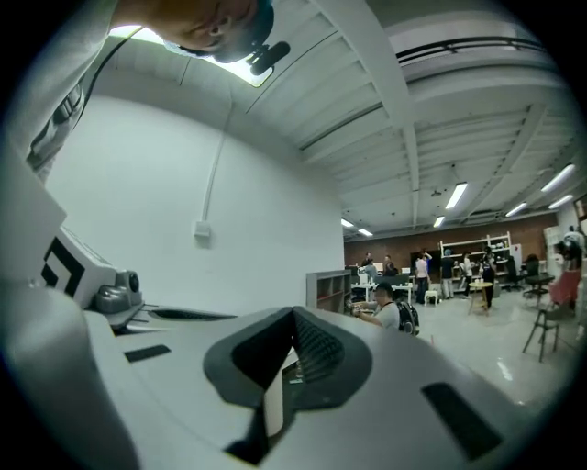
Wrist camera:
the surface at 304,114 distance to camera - 1.13 meters
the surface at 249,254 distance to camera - 1.01 meters
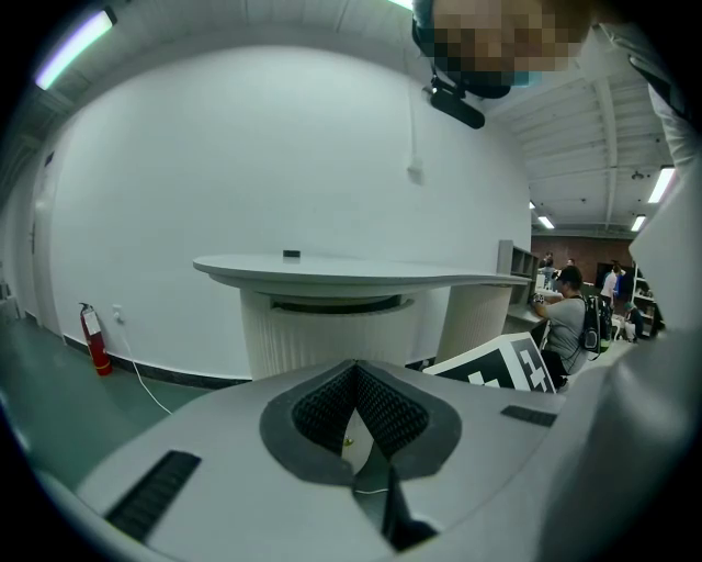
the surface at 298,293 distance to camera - 0.16 meters
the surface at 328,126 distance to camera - 0.65 meters
